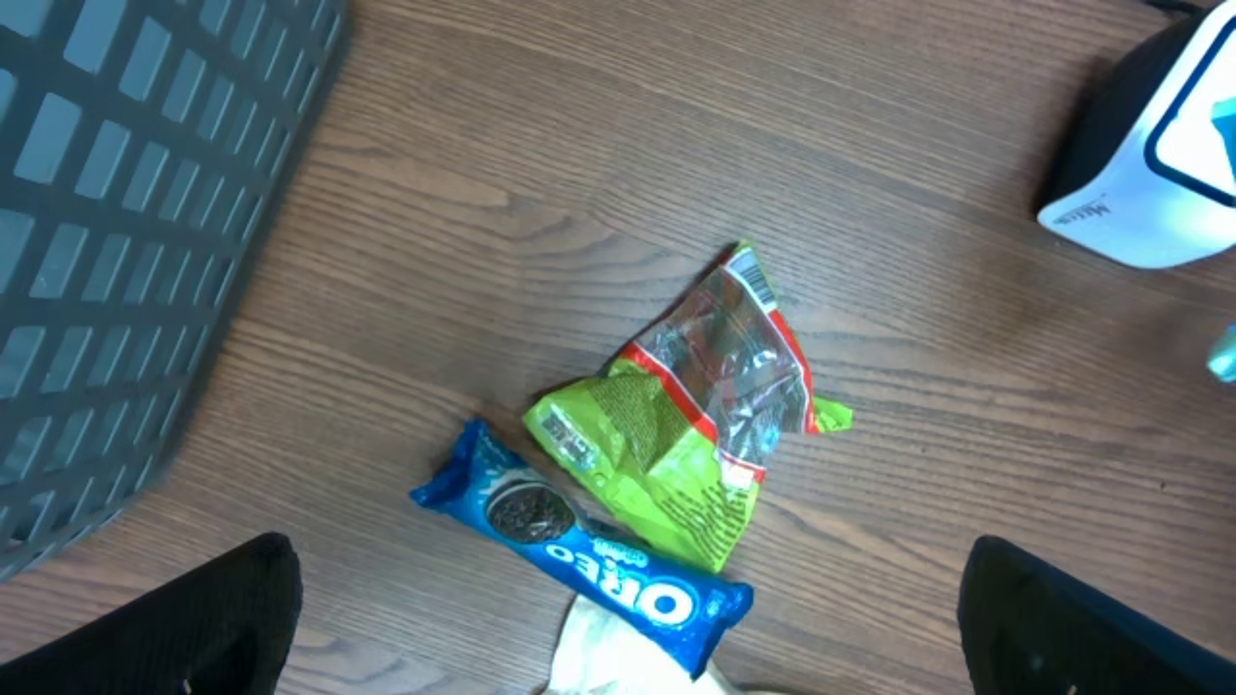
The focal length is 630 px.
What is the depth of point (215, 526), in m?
0.366
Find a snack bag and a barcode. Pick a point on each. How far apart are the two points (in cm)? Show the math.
Snack bag: pixel (663, 431), depth: about 34.5 cm
Barcode: pixel (744, 267), depth: about 35.7 cm
Offset across the image: about 10.3 cm
Depth offset = 35.7 - 34.5 = 1.2 cm
Straight-line distance = sqrt(offset across the image^2 + depth offset^2) = sqrt(10.3^2 + 1.2^2) = 10.4 cm
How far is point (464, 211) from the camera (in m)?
0.375
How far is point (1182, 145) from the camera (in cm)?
32.8
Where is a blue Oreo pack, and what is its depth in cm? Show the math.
Position in the image: (680, 605)
Edges: (451, 461), (722, 632)
Size in the image = sqrt((722 - 451)^2 + (632 - 461)^2) = 320 px
Physical size: about 17.9 cm
Distance = focal length * physical size / size in the image = 630 * 17.9 / 320 = 35.2 cm
